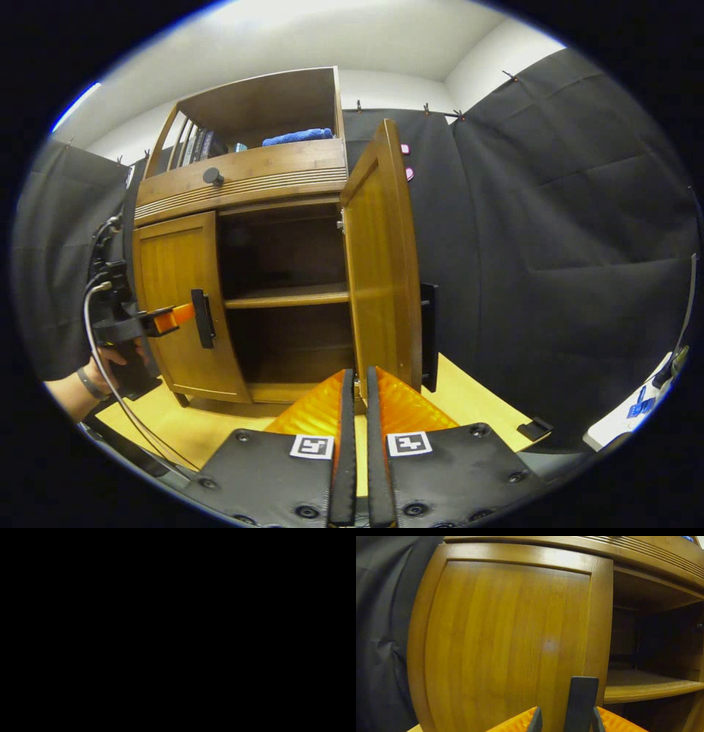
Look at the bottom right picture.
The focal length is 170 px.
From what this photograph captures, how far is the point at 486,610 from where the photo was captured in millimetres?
197

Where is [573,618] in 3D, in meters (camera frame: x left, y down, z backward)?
(-0.052, -0.021, -0.195)

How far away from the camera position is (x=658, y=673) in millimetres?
368

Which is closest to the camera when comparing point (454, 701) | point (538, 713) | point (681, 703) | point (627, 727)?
point (627, 727)

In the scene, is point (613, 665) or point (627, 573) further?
point (613, 665)

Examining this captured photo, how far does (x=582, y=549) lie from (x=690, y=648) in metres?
0.36

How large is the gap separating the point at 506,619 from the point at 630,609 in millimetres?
477

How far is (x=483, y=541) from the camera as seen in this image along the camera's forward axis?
0.674 feet

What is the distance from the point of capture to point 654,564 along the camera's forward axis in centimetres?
18.9

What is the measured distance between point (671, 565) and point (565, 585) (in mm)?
200

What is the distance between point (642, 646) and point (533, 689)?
0.47 metres

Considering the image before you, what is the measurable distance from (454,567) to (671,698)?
1.860ft

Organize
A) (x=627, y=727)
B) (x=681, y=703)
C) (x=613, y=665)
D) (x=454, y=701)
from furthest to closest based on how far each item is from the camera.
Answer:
(x=613, y=665), (x=681, y=703), (x=454, y=701), (x=627, y=727)

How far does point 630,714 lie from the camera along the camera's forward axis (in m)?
0.48

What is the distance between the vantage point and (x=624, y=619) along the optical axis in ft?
1.69

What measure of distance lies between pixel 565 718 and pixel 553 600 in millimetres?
157

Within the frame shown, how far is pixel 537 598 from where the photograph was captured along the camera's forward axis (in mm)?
197

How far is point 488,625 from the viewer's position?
196mm

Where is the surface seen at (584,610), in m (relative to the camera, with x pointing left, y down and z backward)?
(-0.066, -0.032, -0.194)

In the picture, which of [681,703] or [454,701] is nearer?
[454,701]

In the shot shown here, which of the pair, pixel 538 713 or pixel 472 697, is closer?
pixel 538 713

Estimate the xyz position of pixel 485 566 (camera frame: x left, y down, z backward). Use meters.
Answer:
(0.063, -0.097, -0.200)

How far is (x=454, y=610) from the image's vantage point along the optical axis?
0.20m
